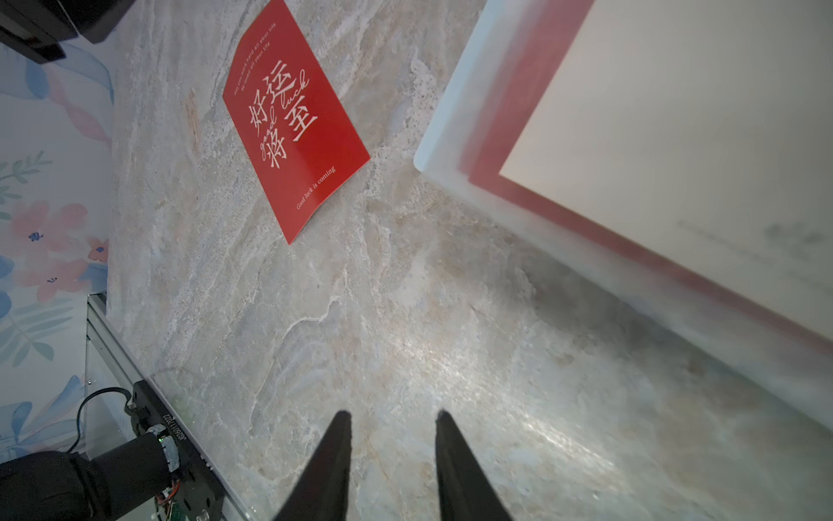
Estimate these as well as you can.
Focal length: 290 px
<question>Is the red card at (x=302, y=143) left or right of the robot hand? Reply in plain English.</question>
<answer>My answer: left.</answer>
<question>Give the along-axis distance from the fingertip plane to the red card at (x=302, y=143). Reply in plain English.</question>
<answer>About 15.8 cm along the axis.</answer>
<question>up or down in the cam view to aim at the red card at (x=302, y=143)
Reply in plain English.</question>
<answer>Should be up.</answer>
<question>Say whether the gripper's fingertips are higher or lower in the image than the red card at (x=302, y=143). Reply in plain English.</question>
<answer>In the image, the gripper's fingertips appear lower than the red card at (x=302, y=143).</answer>
